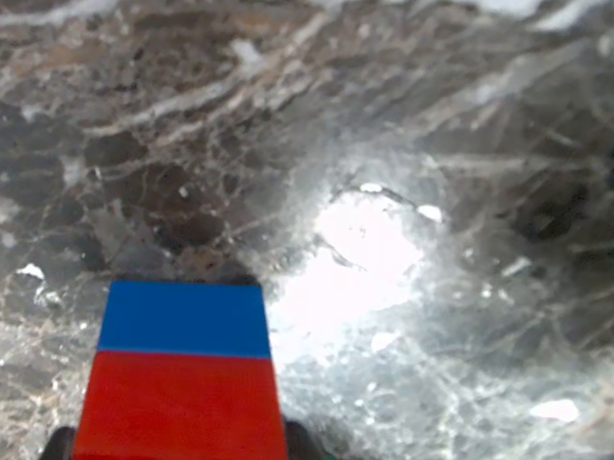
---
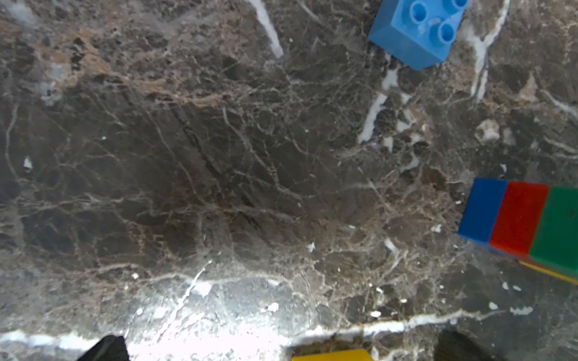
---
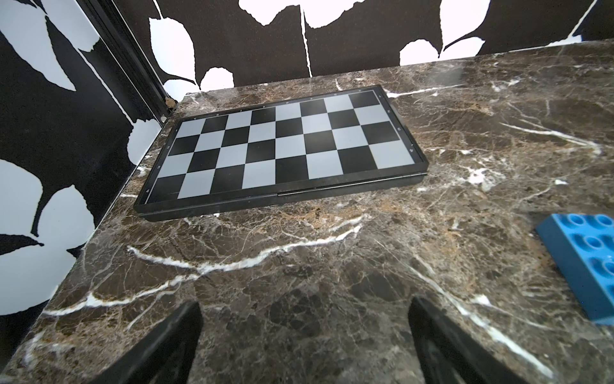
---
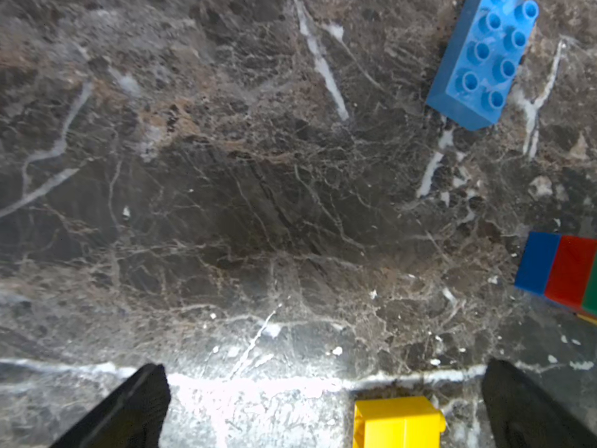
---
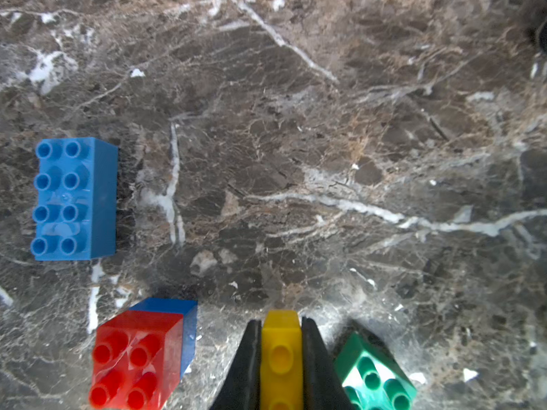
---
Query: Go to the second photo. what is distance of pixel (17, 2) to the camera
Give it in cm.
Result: 11
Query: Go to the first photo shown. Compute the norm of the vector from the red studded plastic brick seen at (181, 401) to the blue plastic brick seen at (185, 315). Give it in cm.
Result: 2
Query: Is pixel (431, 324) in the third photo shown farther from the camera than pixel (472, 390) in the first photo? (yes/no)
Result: No
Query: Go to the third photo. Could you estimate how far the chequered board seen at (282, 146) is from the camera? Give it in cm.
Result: 23
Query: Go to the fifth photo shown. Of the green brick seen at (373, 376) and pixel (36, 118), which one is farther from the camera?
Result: pixel (36, 118)
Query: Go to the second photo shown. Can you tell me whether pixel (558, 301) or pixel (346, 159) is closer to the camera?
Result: pixel (346, 159)
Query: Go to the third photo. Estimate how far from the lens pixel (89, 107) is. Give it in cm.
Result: 30
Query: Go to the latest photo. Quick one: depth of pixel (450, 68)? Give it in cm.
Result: 14
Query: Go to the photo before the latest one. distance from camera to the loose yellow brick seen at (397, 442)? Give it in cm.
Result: 16
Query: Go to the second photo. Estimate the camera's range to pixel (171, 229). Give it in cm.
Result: 13
